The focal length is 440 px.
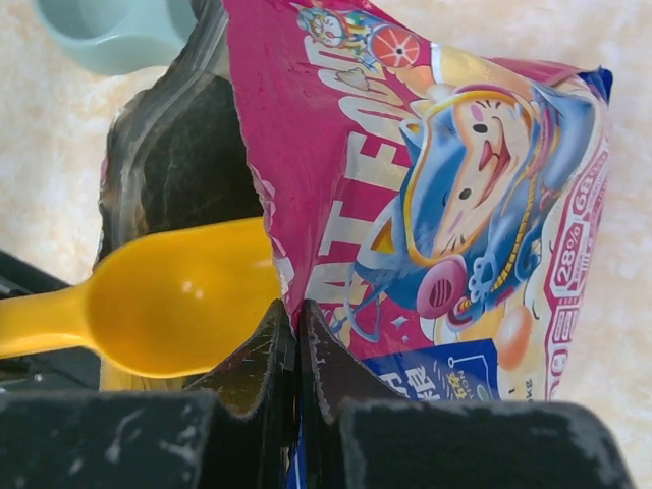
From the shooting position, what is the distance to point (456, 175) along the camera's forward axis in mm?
179

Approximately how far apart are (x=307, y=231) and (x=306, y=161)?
0.85 inches

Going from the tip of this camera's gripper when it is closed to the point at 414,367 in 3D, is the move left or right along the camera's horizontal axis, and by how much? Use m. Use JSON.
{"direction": "right", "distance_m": 0.045}

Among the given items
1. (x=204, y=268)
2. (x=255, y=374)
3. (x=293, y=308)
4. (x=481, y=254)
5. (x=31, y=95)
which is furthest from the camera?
(x=31, y=95)

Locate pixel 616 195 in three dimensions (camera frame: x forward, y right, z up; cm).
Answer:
(39.8, 25.8, 4.4)

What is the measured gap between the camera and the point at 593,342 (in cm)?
40.7

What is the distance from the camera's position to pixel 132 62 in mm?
453

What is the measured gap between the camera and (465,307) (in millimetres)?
198

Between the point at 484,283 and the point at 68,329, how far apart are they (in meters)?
0.177

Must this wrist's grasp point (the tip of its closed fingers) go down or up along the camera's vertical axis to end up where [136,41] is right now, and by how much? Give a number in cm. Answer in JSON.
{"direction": "up", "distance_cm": 21.9}

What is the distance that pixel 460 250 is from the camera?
19.3cm

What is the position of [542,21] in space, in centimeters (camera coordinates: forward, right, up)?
(40.3, 19.5, 20.1)

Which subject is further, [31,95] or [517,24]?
[31,95]

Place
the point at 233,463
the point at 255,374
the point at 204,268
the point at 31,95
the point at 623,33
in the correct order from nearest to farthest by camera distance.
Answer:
1. the point at 233,463
2. the point at 255,374
3. the point at 204,268
4. the point at 623,33
5. the point at 31,95

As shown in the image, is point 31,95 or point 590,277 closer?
point 590,277

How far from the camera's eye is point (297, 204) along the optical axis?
0.431 ft

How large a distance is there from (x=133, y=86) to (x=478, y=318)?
43.9 centimetres

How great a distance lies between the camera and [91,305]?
0.530 feet

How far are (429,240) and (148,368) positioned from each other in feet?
0.396

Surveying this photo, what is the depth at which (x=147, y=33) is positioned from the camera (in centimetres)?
40.9

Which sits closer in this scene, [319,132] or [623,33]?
[319,132]

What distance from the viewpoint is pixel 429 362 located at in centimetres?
18.2

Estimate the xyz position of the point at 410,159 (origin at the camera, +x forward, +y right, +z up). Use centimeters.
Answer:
(16.2, 3.0, 3.1)

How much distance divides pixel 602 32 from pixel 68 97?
1.783 ft

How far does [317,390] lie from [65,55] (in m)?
0.558

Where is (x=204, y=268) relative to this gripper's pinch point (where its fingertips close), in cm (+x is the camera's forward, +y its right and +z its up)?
(2.4, -3.8, 1.2)

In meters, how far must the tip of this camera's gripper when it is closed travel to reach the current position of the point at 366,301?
0.029
